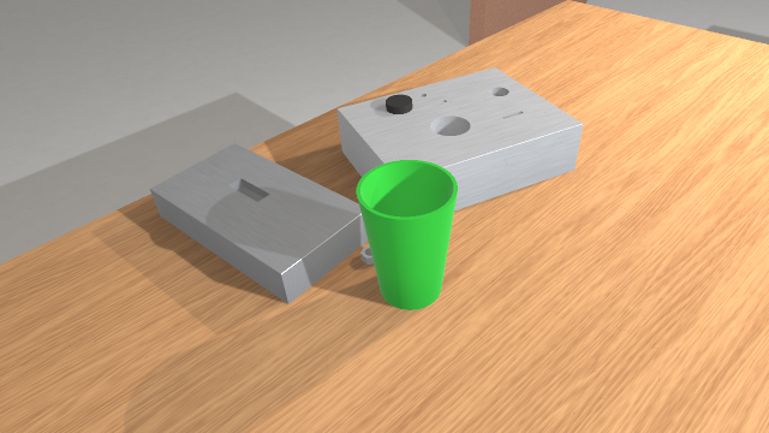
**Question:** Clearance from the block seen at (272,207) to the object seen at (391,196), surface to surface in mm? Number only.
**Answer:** 40

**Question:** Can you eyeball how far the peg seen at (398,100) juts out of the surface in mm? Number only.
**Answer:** 9

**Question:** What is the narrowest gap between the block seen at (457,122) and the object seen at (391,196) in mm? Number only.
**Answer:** 46

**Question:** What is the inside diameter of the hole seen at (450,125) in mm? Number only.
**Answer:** 42

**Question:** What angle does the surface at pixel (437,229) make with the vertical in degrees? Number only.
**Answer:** 6

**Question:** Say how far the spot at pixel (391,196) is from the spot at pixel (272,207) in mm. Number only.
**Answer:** 130

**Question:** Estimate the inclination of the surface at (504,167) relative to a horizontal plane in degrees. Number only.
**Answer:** 90

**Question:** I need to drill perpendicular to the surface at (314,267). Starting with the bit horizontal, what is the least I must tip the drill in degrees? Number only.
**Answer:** 0

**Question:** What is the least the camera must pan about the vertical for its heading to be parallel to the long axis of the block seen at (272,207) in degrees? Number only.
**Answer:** 47

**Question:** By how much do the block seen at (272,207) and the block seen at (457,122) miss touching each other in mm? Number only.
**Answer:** 31

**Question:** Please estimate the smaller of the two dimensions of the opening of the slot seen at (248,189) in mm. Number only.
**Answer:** 16

